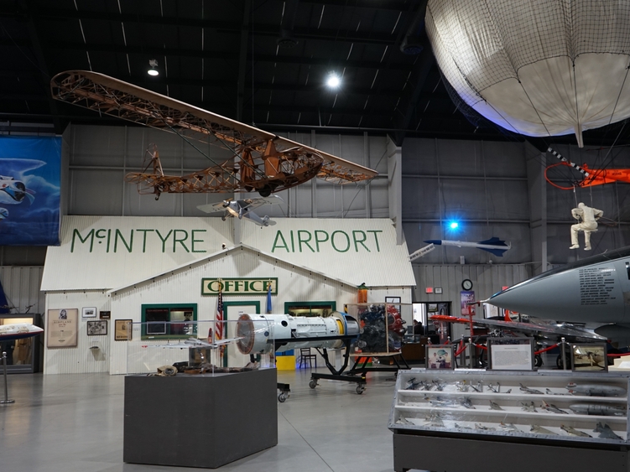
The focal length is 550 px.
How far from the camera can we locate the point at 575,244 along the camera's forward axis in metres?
15.1

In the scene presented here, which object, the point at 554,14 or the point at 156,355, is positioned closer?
the point at 554,14

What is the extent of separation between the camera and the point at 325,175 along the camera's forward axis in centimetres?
1710

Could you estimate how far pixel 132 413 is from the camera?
19.2 feet

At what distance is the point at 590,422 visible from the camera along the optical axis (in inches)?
164

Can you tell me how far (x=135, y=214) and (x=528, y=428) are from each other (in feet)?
63.9

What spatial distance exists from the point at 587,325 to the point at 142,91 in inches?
385

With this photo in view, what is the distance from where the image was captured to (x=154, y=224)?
21.0 metres

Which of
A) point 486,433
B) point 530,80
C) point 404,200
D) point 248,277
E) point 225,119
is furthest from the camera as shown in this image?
point 404,200

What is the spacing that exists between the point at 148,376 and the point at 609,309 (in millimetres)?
5780

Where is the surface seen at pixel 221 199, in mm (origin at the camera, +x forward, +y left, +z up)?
(21639, 3639, 1409)

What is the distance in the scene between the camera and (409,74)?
19.7 metres

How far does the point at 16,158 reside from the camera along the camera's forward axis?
19.6 meters

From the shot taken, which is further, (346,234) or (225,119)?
(346,234)

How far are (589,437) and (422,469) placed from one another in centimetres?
137

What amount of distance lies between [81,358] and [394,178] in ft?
42.3

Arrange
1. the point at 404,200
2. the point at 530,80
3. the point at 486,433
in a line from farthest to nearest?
the point at 404,200, the point at 530,80, the point at 486,433

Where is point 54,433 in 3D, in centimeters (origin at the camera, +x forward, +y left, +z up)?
(765, 349, -267)

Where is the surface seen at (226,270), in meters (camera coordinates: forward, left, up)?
(19.06, 3.03, -1.18)

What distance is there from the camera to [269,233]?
69.2ft

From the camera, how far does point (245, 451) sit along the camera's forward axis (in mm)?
5918

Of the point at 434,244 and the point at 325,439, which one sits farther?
the point at 434,244

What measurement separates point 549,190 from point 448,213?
14.9 ft
